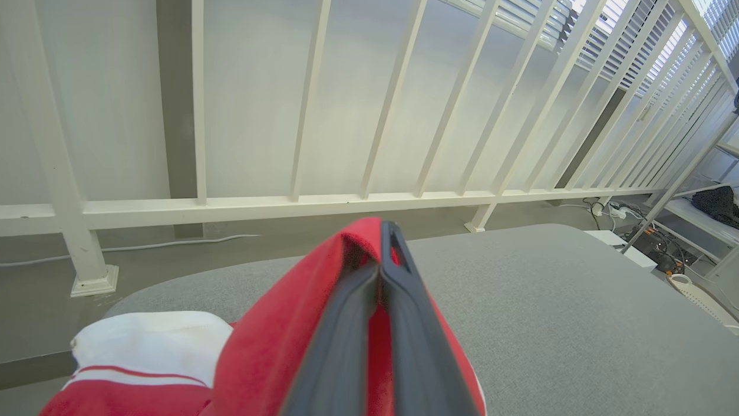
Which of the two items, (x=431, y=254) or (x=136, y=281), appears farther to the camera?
(x=136, y=281)

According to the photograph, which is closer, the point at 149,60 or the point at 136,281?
the point at 136,281

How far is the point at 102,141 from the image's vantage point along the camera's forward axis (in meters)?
0.675

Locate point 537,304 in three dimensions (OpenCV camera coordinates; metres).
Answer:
(0.232, 0.134, 0.396)

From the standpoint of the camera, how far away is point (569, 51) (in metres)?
0.814

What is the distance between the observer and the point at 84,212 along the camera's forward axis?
0.511 m

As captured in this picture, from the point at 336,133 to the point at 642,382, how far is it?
801 mm

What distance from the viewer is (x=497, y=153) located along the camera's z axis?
3.456ft

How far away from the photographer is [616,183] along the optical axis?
151.3cm

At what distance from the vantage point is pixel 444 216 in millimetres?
1124

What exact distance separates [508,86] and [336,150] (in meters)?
0.517

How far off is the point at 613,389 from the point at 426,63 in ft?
2.586

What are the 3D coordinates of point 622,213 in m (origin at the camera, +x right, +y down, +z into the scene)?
(1.484, 0.035, 1.657)

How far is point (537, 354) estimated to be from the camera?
324mm

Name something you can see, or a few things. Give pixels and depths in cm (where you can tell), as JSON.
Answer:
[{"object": "red clothing", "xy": [274, 343]}, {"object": "white railing", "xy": [345, 202], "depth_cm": 73.6}, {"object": "seat", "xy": [551, 301], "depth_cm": 40.9}]

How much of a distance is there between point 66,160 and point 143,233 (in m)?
0.235

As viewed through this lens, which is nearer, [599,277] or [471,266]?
[471,266]

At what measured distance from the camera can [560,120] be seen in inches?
42.53
